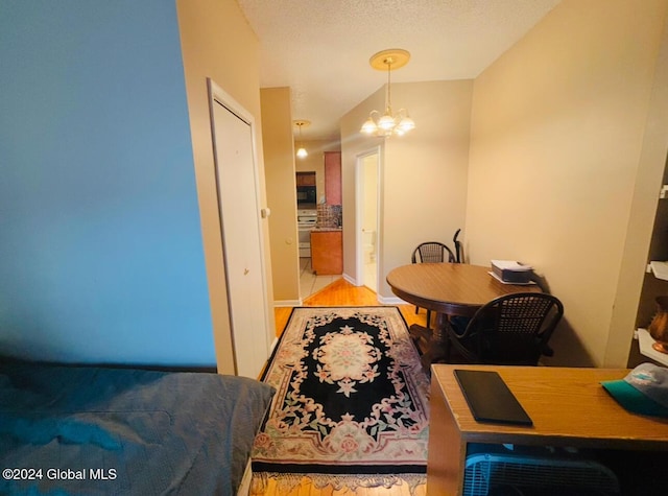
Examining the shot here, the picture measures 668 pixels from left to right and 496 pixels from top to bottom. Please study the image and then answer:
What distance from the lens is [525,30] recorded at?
2.10 metres

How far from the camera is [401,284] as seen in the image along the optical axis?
6.79 feet

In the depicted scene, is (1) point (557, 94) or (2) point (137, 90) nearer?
(2) point (137, 90)

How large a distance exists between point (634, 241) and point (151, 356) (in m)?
2.44

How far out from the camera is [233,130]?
5.57ft

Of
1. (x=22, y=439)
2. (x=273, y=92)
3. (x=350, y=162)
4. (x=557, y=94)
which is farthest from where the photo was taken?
(x=350, y=162)

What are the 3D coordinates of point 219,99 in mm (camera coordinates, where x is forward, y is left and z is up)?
(1470, 644, 835)

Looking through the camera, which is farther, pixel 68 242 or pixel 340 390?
pixel 340 390

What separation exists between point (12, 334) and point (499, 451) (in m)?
2.24

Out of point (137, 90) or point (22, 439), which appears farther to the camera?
point (137, 90)

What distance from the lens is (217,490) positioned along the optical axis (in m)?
0.82

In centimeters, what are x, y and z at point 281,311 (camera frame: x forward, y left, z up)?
(342, 69, -83)

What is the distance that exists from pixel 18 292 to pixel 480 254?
11.8 feet

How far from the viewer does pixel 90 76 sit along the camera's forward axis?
1110 mm

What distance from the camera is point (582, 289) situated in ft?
5.43

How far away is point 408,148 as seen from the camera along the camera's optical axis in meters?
3.17

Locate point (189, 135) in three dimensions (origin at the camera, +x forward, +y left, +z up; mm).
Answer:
(1142, 633, 493)

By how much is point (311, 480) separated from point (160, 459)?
2.82 feet

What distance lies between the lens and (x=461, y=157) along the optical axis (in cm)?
315

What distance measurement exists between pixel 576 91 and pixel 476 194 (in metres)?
1.39

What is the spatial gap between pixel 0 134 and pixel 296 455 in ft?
7.00

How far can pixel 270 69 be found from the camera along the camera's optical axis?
2.63 m

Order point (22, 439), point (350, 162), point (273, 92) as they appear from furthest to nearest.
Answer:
point (350, 162) > point (273, 92) > point (22, 439)
